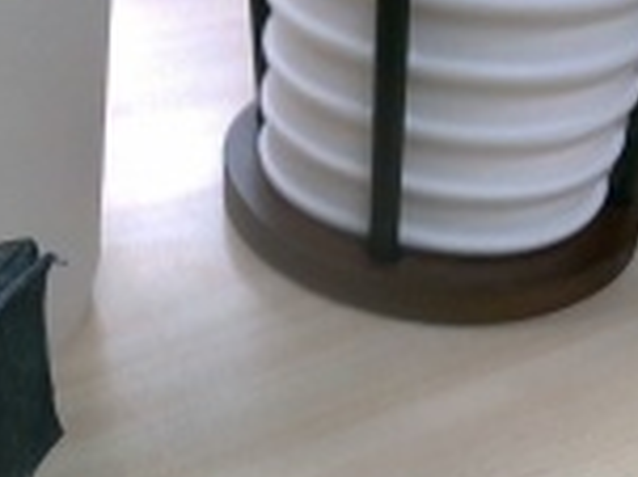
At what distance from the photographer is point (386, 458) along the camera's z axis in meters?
0.170

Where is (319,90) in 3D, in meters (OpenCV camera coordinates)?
(0.000, -0.031, 0.192)

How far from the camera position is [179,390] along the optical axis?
18.1 cm

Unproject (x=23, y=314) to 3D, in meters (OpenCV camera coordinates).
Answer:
(-0.029, 0.007, 0.089)

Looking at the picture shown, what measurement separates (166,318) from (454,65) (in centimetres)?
8.0

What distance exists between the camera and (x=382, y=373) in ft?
0.618

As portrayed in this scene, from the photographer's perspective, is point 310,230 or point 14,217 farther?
point 310,230

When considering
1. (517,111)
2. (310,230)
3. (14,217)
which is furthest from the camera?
(310,230)

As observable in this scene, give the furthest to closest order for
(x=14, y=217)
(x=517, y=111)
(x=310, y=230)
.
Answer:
(x=310, y=230) → (x=517, y=111) → (x=14, y=217)

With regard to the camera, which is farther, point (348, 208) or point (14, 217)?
point (348, 208)

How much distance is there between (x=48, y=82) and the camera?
0.492 ft

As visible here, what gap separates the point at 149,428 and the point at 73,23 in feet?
0.246

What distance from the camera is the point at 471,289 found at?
197 mm

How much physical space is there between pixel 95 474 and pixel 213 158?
0.112 m

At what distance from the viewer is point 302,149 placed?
20.3 cm

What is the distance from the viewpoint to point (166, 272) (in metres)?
0.210

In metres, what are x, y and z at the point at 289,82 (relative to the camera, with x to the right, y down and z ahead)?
(-0.006, -0.034, 0.198)

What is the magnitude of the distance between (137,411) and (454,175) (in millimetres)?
79

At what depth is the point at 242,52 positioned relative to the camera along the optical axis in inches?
12.25

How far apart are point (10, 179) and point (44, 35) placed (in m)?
0.026

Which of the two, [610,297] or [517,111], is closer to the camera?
[517,111]

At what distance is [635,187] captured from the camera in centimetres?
22.4

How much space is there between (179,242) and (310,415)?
0.207ft
